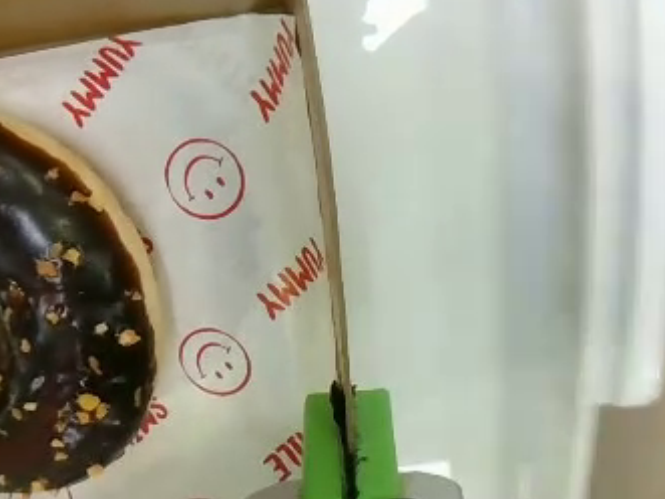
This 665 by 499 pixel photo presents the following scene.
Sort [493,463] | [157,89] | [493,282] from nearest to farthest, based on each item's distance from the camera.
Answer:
[157,89] < [493,282] < [493,463]

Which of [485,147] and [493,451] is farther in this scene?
[493,451]

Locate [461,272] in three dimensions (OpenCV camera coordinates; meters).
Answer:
(0.030, 0.005, 0.168)

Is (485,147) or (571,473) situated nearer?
(485,147)

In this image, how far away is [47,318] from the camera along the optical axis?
0.460ft

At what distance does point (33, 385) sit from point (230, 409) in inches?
1.91

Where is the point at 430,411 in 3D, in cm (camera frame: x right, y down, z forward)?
(2.5, 4.1, 18.3)

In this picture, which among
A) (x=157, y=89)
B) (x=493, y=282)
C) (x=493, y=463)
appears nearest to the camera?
(x=157, y=89)

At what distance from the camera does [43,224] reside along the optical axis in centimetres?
14.0

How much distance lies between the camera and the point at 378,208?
16.2cm

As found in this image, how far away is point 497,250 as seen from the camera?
16.6 cm

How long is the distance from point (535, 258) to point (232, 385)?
0.253ft

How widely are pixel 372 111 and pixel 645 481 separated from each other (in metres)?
0.14

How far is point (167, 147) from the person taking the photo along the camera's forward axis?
0.500ft

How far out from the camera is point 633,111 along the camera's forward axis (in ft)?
0.44

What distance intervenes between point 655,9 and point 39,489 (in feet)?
0.56

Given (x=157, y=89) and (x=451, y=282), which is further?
(x=451, y=282)

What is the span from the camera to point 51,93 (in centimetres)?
15.0

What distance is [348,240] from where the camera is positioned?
0.17 m

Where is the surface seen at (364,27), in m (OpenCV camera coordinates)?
(0.007, -0.046, 0.147)

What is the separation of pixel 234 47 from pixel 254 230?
1.56 inches

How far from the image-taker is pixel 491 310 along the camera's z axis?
0.564ft

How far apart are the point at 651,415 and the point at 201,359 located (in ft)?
0.42
